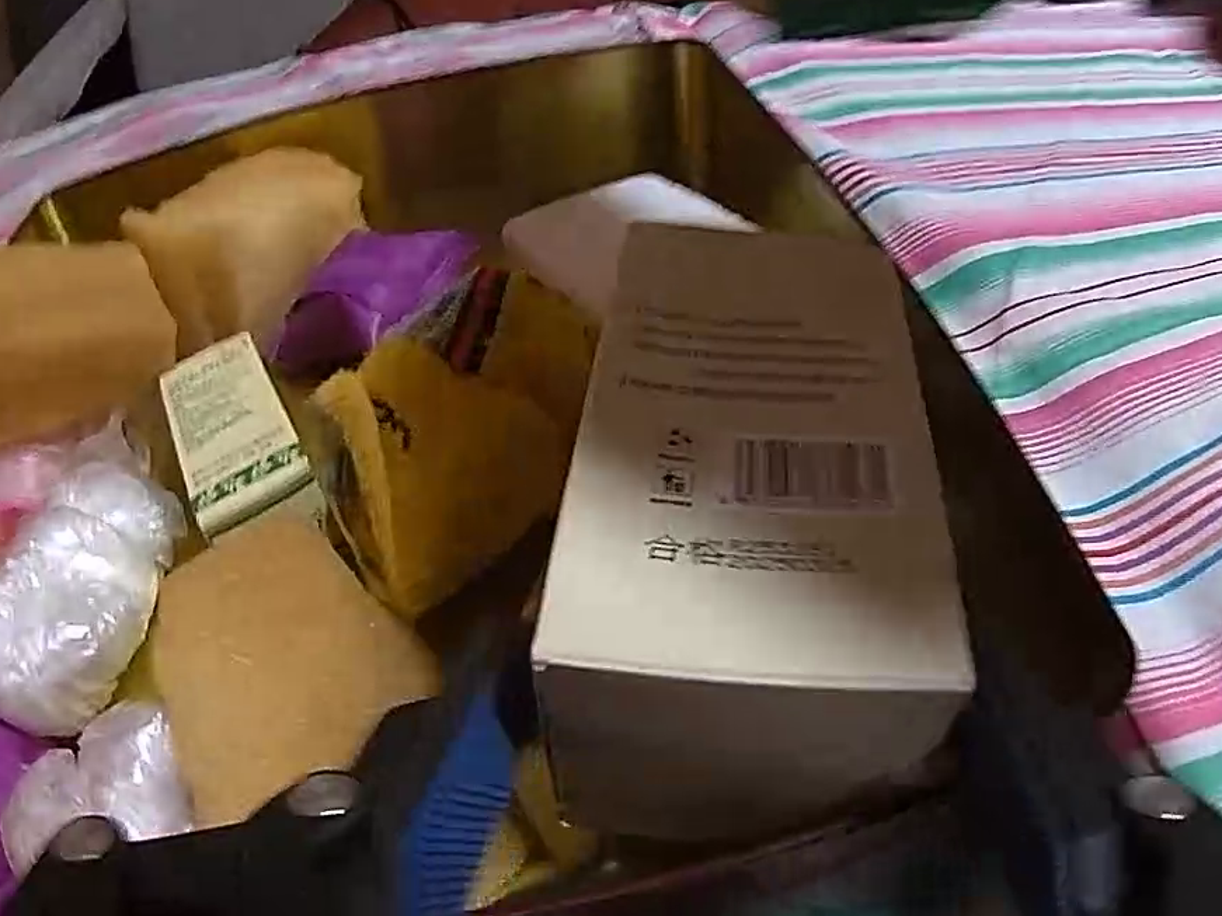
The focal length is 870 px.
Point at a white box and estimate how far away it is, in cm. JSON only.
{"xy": [752, 627], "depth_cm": 9.1}
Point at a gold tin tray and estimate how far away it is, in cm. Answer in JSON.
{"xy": [479, 146], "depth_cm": 30.6}
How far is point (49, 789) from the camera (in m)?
0.106
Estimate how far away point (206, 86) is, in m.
0.423
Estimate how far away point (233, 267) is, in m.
0.226
